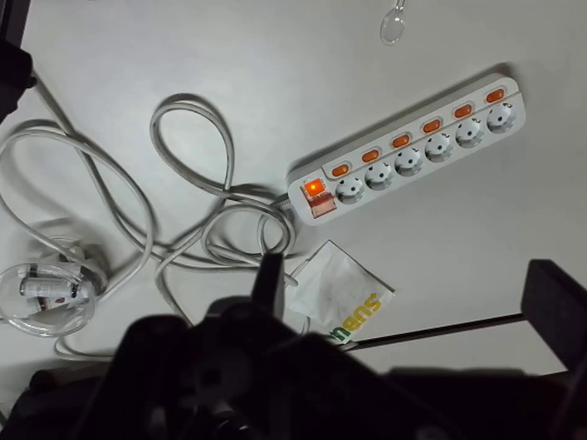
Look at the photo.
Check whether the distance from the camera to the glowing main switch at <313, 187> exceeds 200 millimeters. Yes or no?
Yes.
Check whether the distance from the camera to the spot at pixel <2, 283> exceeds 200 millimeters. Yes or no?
Yes.
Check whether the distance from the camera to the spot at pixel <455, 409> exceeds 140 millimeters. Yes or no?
No.
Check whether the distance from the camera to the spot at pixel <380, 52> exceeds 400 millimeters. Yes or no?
Yes.
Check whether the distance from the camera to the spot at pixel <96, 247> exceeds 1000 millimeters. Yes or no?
No.
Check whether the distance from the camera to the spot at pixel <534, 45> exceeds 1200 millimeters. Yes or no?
No.
